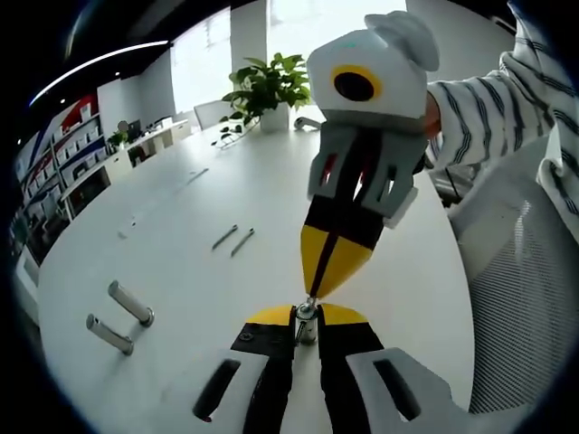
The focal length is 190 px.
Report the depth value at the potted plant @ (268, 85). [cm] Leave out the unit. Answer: 60.9
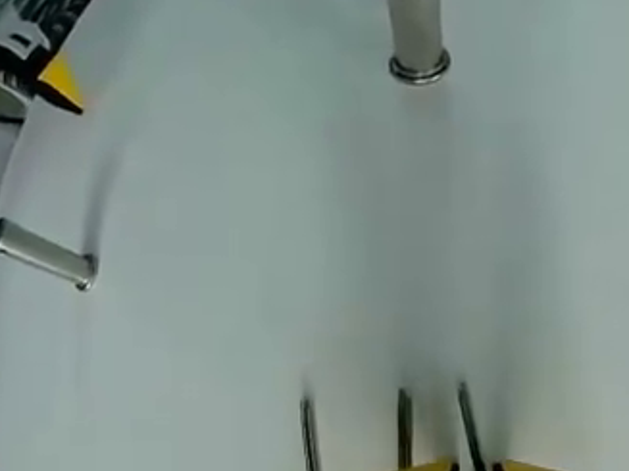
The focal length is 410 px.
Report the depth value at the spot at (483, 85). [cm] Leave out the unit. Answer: 15.2
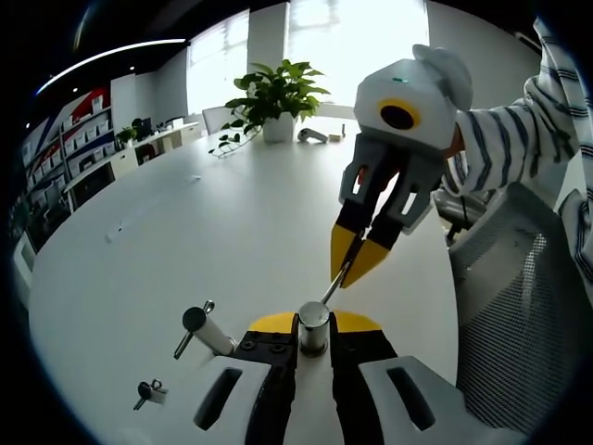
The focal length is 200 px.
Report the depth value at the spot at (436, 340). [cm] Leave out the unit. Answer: 14.6
